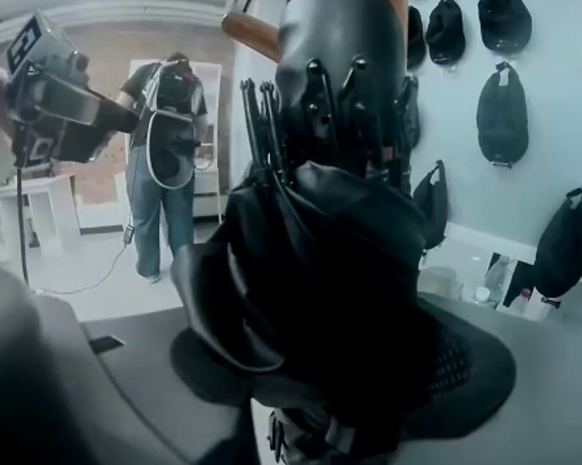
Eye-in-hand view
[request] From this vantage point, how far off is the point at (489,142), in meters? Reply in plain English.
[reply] The point at (489,142) is at a depth of 0.303 meters.
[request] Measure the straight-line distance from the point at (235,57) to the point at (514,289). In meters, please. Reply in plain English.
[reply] The actual distance between the point at (235,57) and the point at (514,289) is close to 3.320 meters.
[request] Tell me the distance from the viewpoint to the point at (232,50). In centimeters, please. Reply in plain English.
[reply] In this image, the depth of the point at (232,50) is roughly 198.1 centimeters.
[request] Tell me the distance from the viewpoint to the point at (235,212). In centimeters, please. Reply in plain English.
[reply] The z-distance from the camera to the point at (235,212) is 8.2 centimeters.
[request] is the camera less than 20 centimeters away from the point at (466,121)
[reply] No
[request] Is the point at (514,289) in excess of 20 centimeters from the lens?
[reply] Yes
